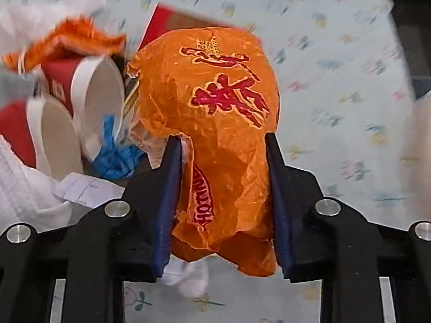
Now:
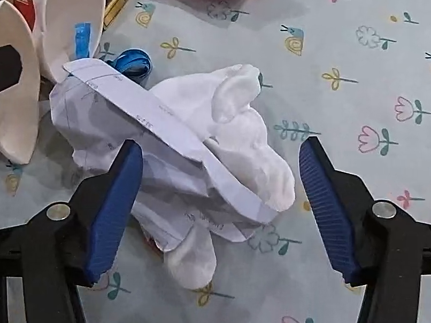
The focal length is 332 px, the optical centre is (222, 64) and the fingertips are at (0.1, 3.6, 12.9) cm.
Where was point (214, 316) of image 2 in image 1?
[209, 319]
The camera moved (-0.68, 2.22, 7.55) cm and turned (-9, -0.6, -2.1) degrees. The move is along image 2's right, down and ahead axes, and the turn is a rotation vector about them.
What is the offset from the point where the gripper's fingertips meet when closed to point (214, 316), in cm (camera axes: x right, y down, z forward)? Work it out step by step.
Match in image 1: (209, 319)
Lens distortion: too large to triangulate
Estimated depth: about 12.4 cm
Right of the camera: about -0.4 cm
Down from the camera: about 11.9 cm
From the fingertips = (right, down, depth) - fingertips = (-0.4, 11.9, 12.4) - (0.1, 3.6, 12.9) = (-0.5, 8.3, -0.5) cm
Is that point where the fingertips would close? no
